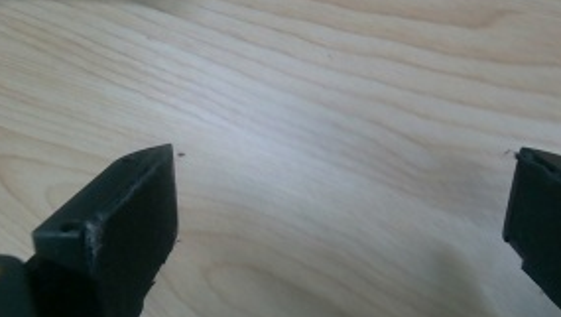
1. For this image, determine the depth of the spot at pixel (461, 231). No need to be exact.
0.12 meters.
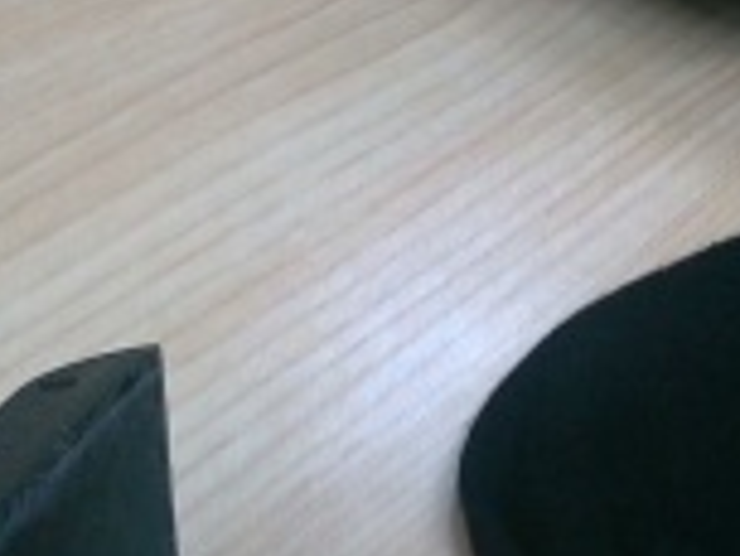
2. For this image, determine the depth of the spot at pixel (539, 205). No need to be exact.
0.19 meters.
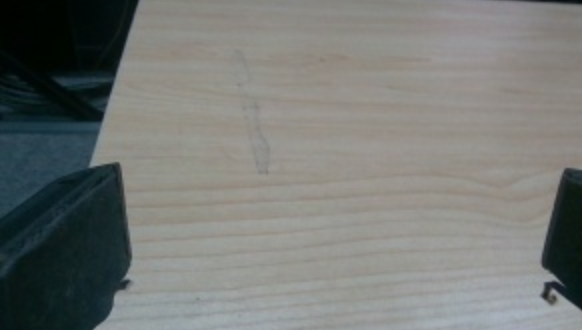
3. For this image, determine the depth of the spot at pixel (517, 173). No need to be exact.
0.23 meters.
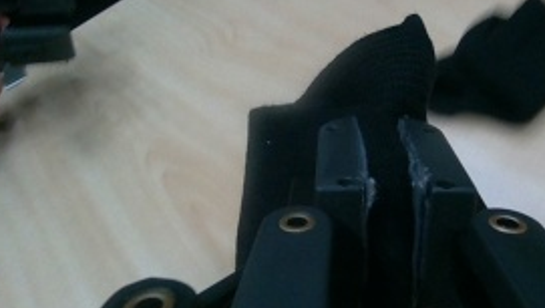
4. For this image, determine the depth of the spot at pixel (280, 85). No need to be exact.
0.33 meters.
